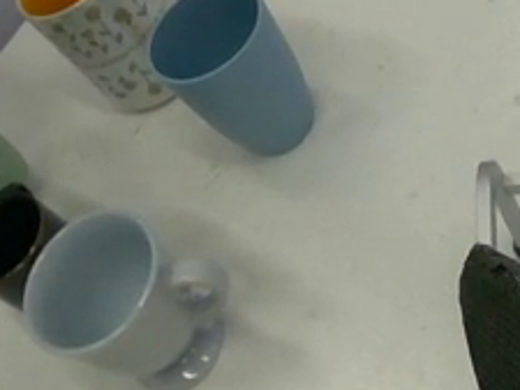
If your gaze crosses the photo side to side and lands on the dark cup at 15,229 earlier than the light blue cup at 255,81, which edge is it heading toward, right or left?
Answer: Right.
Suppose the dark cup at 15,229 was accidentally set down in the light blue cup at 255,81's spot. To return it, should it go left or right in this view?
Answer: Left.
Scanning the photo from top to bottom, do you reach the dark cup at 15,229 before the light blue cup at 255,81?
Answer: No.
